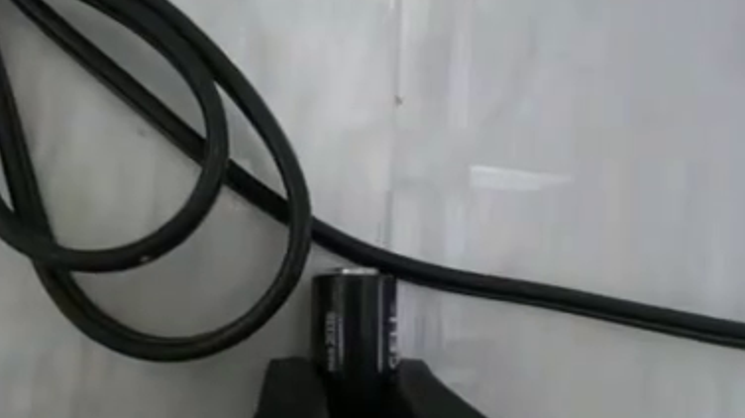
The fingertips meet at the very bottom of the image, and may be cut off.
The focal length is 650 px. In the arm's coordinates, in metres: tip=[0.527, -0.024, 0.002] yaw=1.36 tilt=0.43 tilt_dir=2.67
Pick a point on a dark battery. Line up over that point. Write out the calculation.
Dark battery: pixel (353, 325)
Going straight down, the gripper lands at: (377, 402)
Error right in the picture ≈ -0.007 m
Error up in the picture ≈ 0.013 m
Picture right, in the arm's axes = (cos(yaw), sin(yaw)) = (cos(1.36), sin(1.36)) = (0.209, 0.978)
Picture up, in the arm's axes = (-sin(yaw), cos(yaw)) = (-0.978, 0.209)
Move = error right · picture right + error up · picture up = -0.007 · (0.209, 0.978) + 0.013 · (-0.978, 0.209) = (-0.014, -0.004) m
Goal = tip + move = (0.527, -0.024) + (-0.014, -0.004) = (0.513, -0.028) m
Length of the move = √((-0.014)² + (-0.004)²) = 0.015 m
Lined up already (within 0.02 m)? 0.015 < 0.02, so yes
